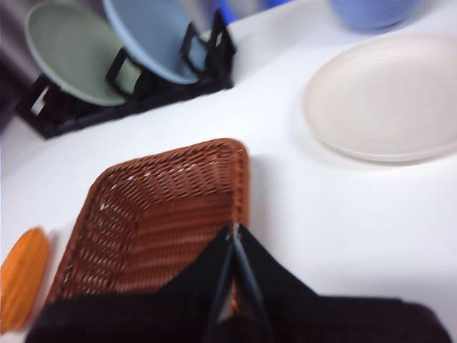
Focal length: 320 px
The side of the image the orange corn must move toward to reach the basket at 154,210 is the right.
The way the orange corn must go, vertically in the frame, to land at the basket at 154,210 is up.
